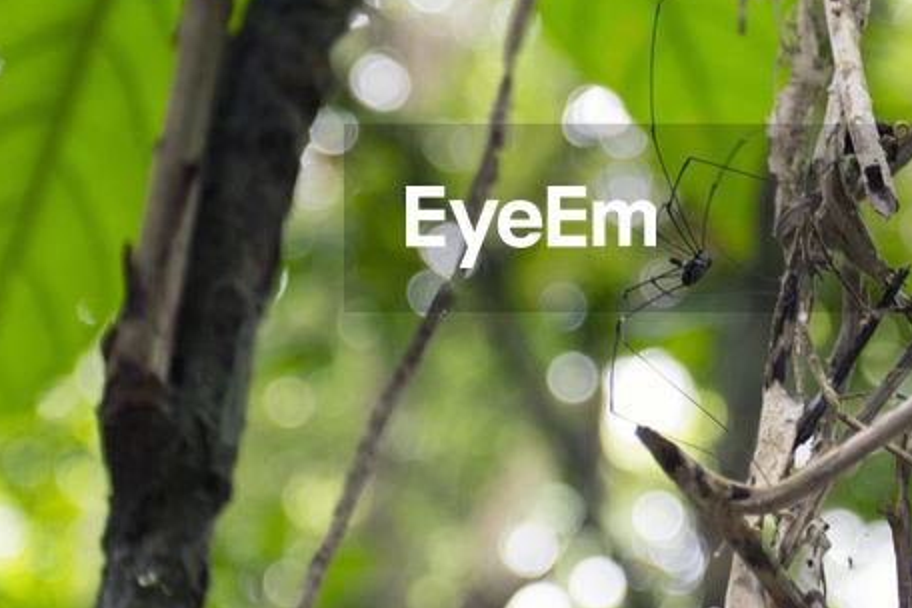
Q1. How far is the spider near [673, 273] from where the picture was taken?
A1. Maybe 0.296 metres.

